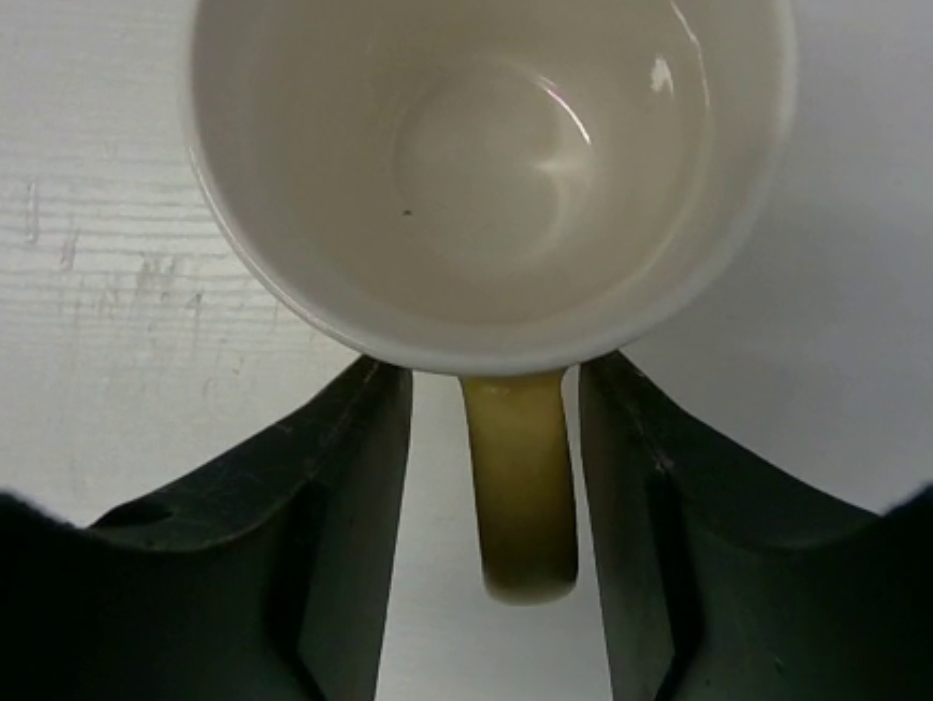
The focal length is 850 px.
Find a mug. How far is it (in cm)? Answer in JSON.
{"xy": [491, 82], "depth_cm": 16.5}
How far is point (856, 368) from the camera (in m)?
0.207
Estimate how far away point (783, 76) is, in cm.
11.0
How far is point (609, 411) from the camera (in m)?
0.110
